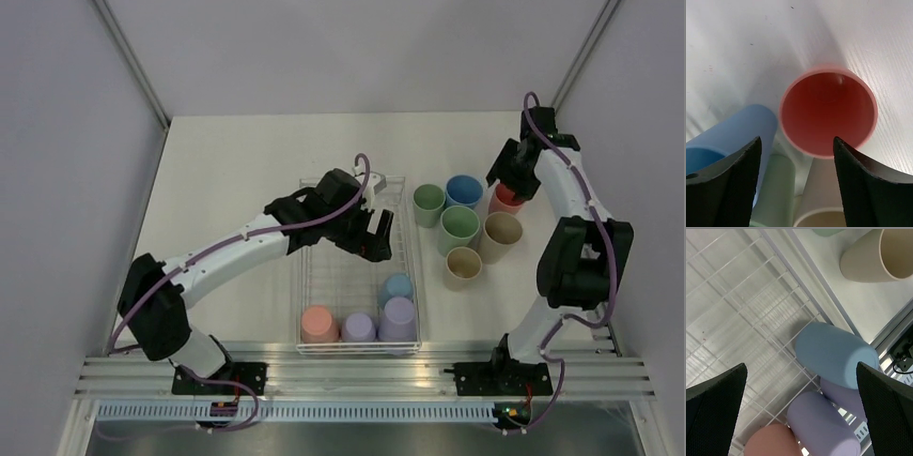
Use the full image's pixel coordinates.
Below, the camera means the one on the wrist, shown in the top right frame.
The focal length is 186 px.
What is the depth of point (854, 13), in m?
0.21
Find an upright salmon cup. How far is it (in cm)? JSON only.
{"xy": [828, 111], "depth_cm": 23.0}
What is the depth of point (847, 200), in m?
0.11
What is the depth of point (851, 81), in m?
0.22
